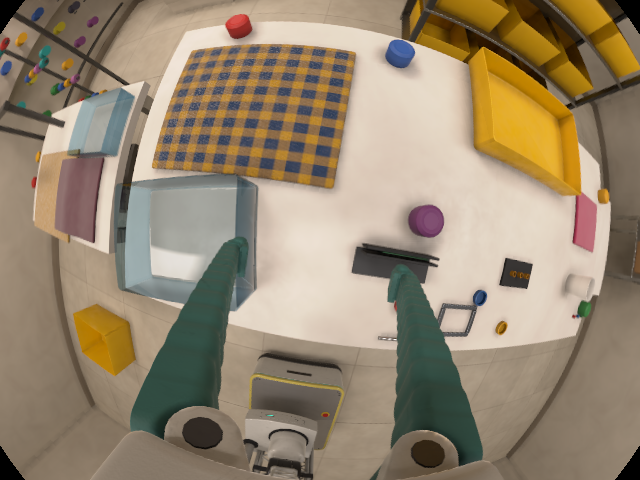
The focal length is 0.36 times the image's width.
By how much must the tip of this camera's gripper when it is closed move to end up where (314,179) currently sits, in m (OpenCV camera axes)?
(-0.011, -0.164, 0.167)

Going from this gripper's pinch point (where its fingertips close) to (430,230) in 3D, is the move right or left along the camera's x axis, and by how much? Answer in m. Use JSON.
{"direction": "right", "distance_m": 0.230}

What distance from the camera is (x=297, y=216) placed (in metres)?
0.489

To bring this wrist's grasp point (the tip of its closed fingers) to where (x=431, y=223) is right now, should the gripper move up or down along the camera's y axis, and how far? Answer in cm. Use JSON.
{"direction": "up", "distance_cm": 7.2}

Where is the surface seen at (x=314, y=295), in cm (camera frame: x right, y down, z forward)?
(-1.2, 12.4, 50.4)

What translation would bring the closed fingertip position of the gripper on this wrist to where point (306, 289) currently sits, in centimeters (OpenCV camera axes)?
(-2.9, 7.3, 20.2)

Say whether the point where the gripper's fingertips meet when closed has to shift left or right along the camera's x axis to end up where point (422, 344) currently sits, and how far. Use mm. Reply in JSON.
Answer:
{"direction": "right", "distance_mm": 52}

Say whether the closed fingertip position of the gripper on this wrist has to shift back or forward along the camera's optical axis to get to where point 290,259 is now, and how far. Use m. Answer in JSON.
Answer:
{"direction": "forward", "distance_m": 0.196}

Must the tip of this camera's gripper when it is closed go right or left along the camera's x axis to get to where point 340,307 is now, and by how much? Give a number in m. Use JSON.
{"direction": "right", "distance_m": 0.048}

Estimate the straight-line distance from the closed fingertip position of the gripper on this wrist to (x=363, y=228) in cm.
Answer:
22.1

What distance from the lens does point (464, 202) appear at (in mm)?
484

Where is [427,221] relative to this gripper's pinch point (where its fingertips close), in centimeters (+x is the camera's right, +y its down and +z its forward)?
(22.3, -7.5, 13.6)

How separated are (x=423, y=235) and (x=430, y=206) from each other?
6.2 cm

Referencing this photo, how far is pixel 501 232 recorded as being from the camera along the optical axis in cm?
48.9

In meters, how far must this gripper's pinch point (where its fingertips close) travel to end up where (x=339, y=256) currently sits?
0.200

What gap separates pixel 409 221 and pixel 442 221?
75 mm

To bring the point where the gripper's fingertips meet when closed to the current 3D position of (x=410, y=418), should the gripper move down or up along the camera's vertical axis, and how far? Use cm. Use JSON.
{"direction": "down", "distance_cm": 2.4}

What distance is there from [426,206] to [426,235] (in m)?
0.060

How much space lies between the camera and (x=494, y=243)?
49.2 cm

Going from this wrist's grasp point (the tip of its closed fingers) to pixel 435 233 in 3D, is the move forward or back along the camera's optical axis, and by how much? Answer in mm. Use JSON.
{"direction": "forward", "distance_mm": 136}
